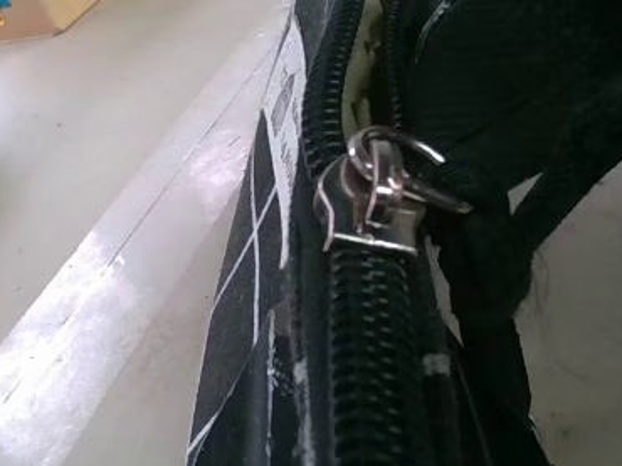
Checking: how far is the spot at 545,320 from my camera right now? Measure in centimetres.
16.1
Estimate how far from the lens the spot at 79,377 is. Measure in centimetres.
18.8
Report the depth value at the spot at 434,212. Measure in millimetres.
71
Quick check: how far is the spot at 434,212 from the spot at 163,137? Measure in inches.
8.9
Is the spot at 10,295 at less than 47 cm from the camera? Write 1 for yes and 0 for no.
1
